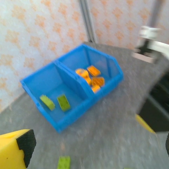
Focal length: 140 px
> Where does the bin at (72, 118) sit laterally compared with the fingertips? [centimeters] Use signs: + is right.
-9.0
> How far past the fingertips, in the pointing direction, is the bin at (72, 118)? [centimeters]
28.4
